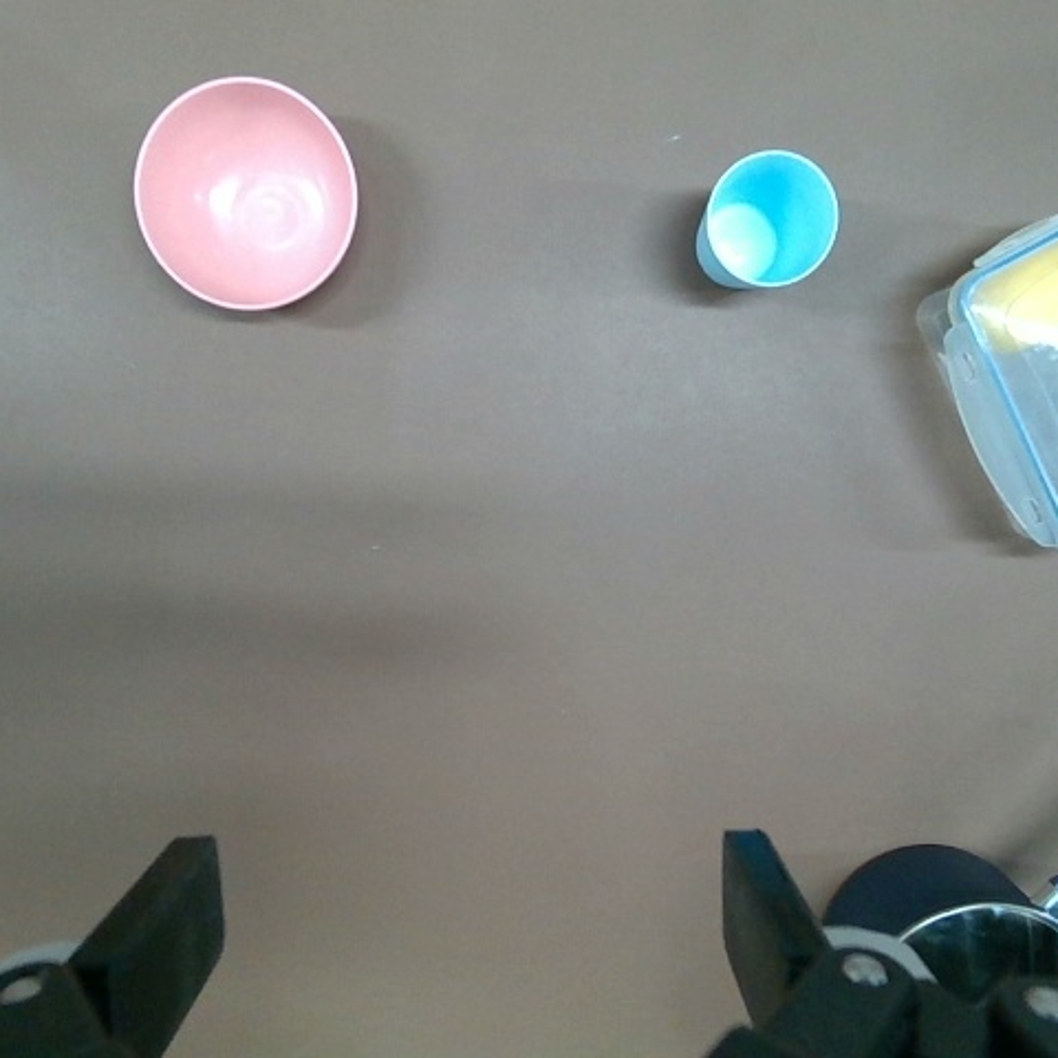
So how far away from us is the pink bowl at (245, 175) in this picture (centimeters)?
Close to 54.0 cm.
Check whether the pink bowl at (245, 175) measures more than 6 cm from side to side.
Yep.
